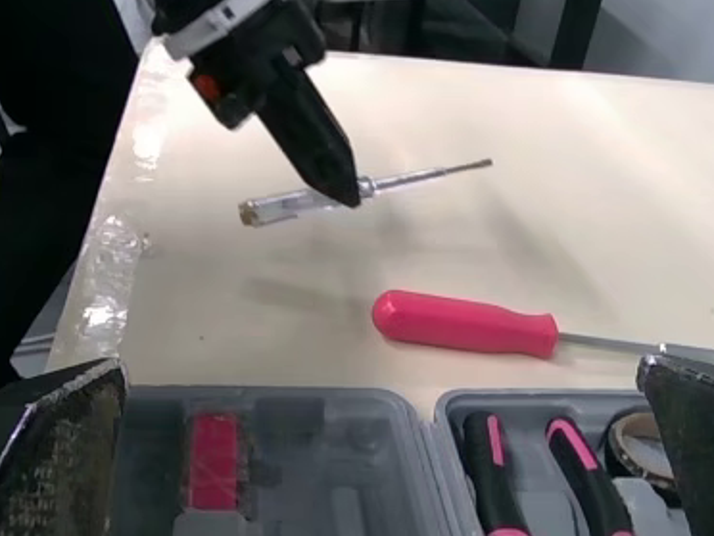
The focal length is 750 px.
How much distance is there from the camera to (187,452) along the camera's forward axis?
0.26m

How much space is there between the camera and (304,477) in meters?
0.27

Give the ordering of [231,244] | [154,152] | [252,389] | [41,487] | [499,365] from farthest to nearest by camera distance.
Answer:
1. [154,152]
2. [231,244]
3. [499,365]
4. [252,389]
5. [41,487]

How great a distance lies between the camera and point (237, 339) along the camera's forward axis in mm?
340

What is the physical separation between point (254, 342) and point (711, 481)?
26.8 centimetres

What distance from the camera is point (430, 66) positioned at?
0.71 m

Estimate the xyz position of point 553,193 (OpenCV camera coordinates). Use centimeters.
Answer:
(12.8, -4.8, 50.3)

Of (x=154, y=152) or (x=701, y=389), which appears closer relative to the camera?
(x=701, y=389)

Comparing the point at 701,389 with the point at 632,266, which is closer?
the point at 701,389

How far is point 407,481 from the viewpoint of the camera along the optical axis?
10.29 inches

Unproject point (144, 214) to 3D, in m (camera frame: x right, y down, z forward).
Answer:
(-0.121, -0.030, 0.430)

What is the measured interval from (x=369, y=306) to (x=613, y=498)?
15.3 cm

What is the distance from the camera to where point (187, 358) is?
324 mm

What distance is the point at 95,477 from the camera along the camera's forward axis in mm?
85

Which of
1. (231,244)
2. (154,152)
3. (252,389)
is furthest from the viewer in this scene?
(154,152)

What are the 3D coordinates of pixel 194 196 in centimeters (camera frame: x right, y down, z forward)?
(-9.7, -4.2, 45.0)

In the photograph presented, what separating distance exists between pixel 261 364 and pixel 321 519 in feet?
0.30

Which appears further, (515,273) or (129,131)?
(129,131)

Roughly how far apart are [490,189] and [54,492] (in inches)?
17.58

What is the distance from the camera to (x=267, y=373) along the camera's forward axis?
0.32m

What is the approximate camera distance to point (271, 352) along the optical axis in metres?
0.33

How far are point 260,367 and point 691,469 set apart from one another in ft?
0.82

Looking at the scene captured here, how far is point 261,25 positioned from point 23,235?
2.094ft
